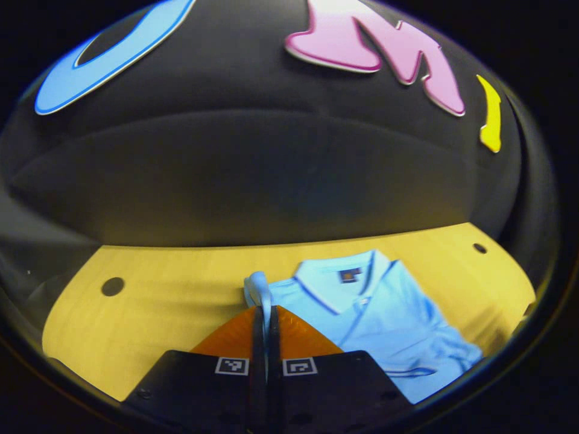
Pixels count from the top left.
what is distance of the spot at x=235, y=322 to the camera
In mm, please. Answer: approx. 106 mm
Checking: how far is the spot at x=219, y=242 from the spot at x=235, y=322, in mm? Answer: approx. 233 mm
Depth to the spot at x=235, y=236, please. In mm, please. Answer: approx. 313 mm
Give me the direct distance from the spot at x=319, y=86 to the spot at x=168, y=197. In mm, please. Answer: approx. 246 mm
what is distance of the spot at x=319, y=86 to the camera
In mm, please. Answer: approx. 161 mm
